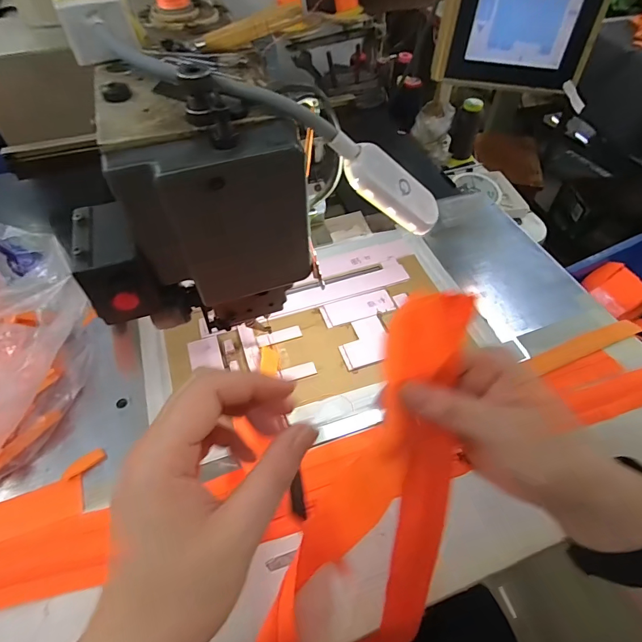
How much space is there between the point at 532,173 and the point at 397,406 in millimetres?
1541

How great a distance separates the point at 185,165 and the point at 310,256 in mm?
103

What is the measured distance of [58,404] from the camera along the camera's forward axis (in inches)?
13.99

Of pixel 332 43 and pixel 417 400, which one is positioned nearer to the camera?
pixel 417 400

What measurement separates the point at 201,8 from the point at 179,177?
8.01 inches

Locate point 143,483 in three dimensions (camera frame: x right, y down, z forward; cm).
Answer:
(-6.6, 6.1, 14.8)

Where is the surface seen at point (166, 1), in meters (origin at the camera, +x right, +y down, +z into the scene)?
(-0.116, -0.240, 0.298)

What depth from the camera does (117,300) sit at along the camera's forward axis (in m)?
0.240

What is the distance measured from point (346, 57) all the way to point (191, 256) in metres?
0.896

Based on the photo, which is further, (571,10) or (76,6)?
(571,10)

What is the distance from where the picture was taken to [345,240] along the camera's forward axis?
50.5 cm

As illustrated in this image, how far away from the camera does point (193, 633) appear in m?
0.150

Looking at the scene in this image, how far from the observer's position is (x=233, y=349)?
405 millimetres

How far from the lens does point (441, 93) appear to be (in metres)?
0.755

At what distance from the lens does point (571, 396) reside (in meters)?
0.381

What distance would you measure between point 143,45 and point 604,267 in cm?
91.5

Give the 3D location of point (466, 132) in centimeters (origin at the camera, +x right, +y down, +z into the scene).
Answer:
(29.6, -38.4, 80.5)

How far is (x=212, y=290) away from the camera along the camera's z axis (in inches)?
10.58

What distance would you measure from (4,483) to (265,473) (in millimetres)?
306

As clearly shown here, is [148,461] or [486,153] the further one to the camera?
[486,153]

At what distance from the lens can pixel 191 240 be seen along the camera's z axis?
0.228m

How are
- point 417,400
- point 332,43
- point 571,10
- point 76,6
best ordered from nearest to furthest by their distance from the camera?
1. point 417,400
2. point 76,6
3. point 571,10
4. point 332,43

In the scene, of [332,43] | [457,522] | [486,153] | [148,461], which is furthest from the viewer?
[486,153]
